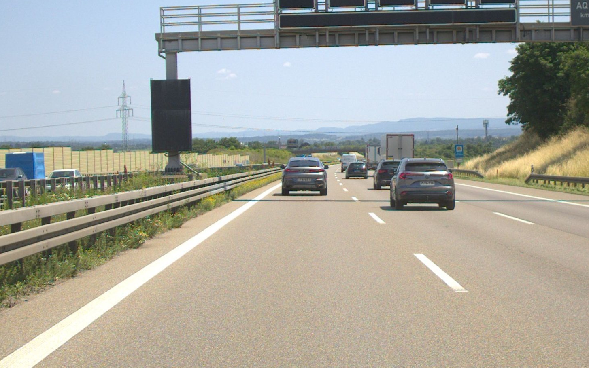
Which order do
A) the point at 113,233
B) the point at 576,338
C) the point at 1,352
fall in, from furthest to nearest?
the point at 113,233 > the point at 576,338 > the point at 1,352

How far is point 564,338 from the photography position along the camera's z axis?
38.4ft

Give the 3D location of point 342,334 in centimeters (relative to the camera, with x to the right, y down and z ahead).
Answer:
(41, 128, 1192)

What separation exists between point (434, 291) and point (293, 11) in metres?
37.5

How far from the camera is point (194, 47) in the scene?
5308 cm

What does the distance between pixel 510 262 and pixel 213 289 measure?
5.86 meters

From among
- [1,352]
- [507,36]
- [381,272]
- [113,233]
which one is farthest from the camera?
[507,36]

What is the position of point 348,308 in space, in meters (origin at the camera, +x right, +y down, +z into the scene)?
(0.54, 1.24, 13.81)

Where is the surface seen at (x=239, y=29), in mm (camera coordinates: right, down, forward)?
(-2090, -5877, 53022)

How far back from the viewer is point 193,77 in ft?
173

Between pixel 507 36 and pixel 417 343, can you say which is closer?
pixel 417 343

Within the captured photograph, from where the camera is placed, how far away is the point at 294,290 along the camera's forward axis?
15.8 meters

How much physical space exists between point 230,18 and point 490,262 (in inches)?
1337

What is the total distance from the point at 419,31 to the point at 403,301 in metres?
39.2

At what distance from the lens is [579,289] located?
630 inches

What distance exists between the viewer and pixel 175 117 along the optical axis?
52.8 m

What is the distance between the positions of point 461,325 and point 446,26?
134ft

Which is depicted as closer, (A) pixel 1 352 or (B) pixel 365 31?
(A) pixel 1 352

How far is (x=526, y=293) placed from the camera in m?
15.5

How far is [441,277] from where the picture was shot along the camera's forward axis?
17.6 metres

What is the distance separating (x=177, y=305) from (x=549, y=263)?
766 centimetres

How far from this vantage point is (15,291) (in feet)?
48.8

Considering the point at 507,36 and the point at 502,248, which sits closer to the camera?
the point at 502,248
